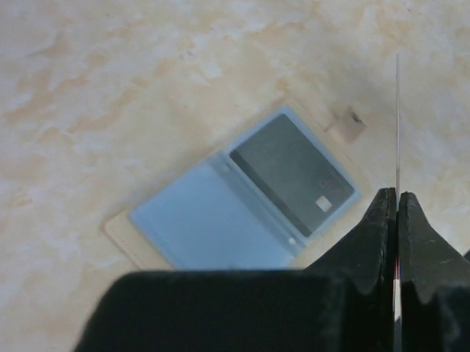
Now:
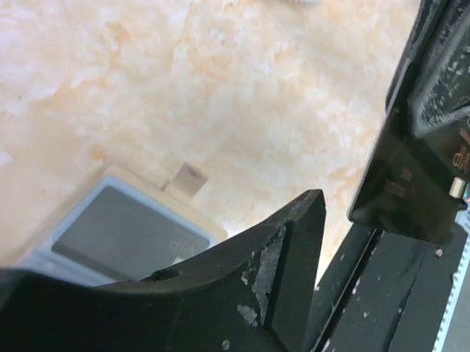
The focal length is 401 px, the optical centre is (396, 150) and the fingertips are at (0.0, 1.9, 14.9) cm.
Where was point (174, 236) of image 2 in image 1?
[325, 175]
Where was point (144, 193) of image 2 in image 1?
[310, 129]
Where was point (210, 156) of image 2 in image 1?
[373, 111]
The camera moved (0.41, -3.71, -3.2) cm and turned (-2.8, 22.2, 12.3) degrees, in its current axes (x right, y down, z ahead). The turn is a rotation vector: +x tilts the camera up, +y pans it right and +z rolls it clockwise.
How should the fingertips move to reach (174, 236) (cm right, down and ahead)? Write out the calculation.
Match in image 1: (325, 175)
Lens distortion: small
Without the rotation = (325, 175) rotated by (2.8, -22.2, -12.3) degrees = (151, 193)
Parallax in y = 193 - 236 = -43 px
Pixels from centre = 193 - 150 = 43 px
Depth = (focal length * move down - pixels from centre * move ahead) / parallax = (401 * (-3.71) - 43 * (-3.2)) / (-43) = (-1487.71 - (-137.6)) / (-43) = -1350.11 / (-43) = 31.4 cm
Right of the camera = (x - centre x) * depth / focal length = (174 - 396) * 31.4 / 401 = -17.4 cm
Down from the camera = (y - centre y) * depth / focal length = (236 - 150) * 31.4 / 401 = 6.7 cm
From the fingertips = (right, down, depth) - fingertips = (-17.4, 6.7, 31.4) - (0.0, 1.9, 14.9) = (-17.4, 4.8, 16.5) cm
Is that point where the fingertips would close? no
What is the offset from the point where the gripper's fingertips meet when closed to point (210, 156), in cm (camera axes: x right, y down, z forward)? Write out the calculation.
Match in image 1: (373, 111)
Lens distortion: small
Without the rotation = (373, 111) rotated by (2.8, -22.2, -12.3) degrees = (194, 110)
Parallax in y = 110 - 156 = -46 px
Pixels from centre = 110 - 150 = -40 px
Depth = (focal length * move down - pixels from centre * move ahead) / parallax = (401 * (-3.71) - (-40) * (-3.2)) / (-46) = (-1487.71 - 128) / (-46) = -1615.71 / (-46) = 35.1 cm
Right of the camera = (x - centre x) * depth / focal length = (210 - 396) * 35.1 / 401 = -16.3 cm
Down from the camera = (y - centre y) * depth / focal length = (156 - 150) * 35.1 / 401 = 0.5 cm
From the fingertips = (right, down, depth) - fingertips = (-16.3, 0.5, 35.1) - (0.0, 1.9, 14.9) = (-16.3, -1.4, 20.2) cm
Is that point where the fingertips would close? no
